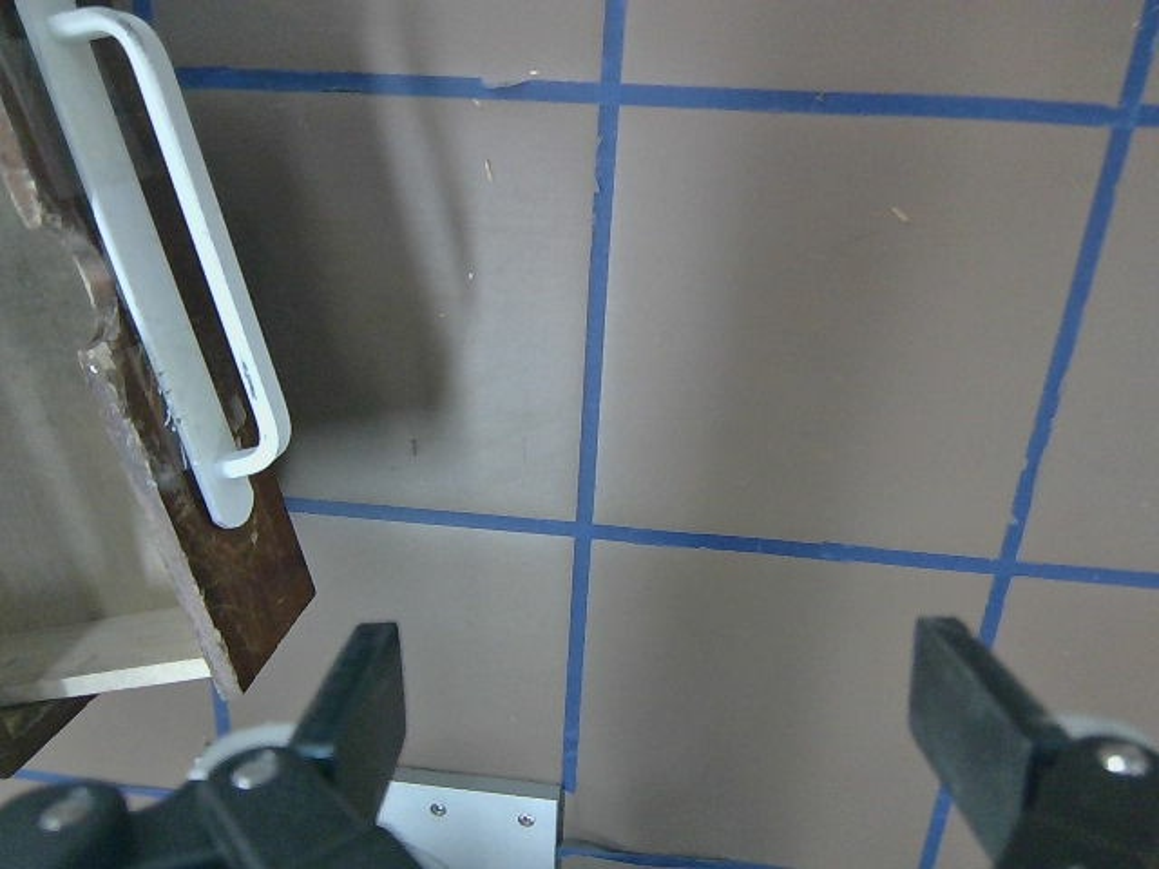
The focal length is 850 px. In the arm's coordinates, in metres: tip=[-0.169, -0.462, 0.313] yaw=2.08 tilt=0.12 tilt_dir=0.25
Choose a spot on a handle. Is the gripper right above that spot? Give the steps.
Handle: at (58, 28)
Where the gripper would land: (645, 321)
Gap right in the image ≈ -0.189 m
Gap up in the image ≈ 0.129 m
Image right, in the arm's axes = (cos(yaw), sin(yaw)) = (cos(2.08), sin(2.08)) = (-0.487, 0.873)
Image up, in the arm's axes = (-sin(yaw), cos(yaw)) = (-0.873, -0.487)
Move = gap right * image right + gap up * image up = -0.189 * (-0.487, 0.873) + 0.129 * (-0.873, -0.487) = (-0.021, -0.228) m
New position = tip + move = (-0.169, -0.462) + (-0.021, -0.228) = (-0.190, -0.690) m
Length of the move = sqrt((-0.021)^2 + (-0.228)^2) = 0.229 m
Lined up (within 0.02 m)? 0.229 >= 0.02, so no
